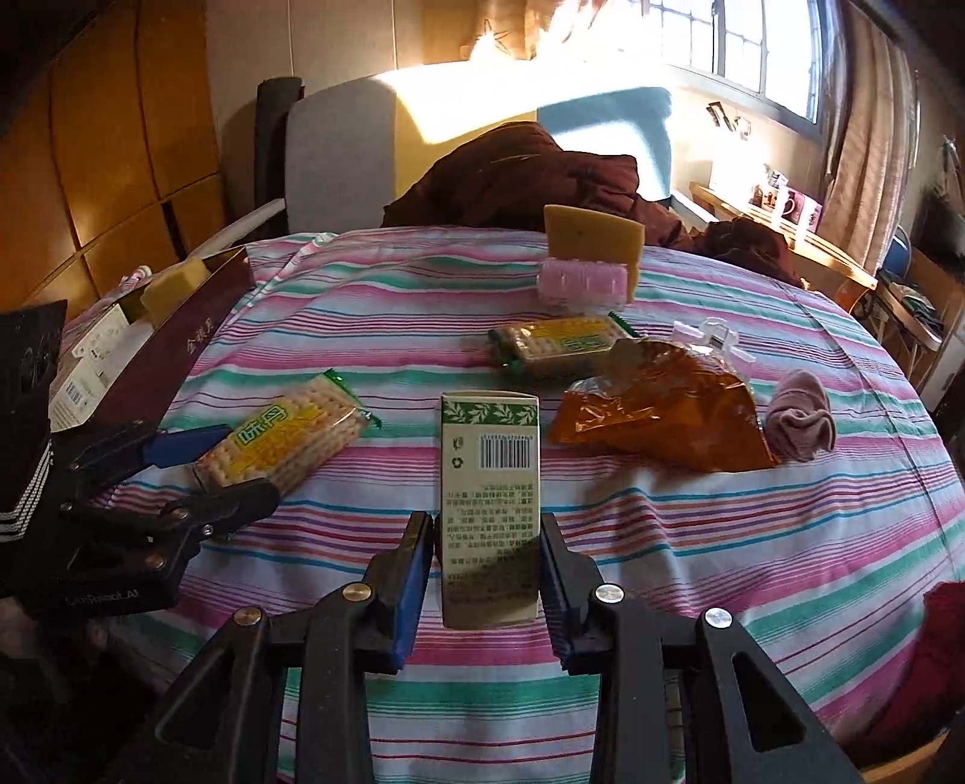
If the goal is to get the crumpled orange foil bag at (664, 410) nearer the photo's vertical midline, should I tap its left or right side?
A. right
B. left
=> A
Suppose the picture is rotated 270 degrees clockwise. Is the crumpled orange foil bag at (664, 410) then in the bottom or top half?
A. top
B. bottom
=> A
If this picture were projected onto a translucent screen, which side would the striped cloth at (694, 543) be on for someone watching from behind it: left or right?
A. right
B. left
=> B
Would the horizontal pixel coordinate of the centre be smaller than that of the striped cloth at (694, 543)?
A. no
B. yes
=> B
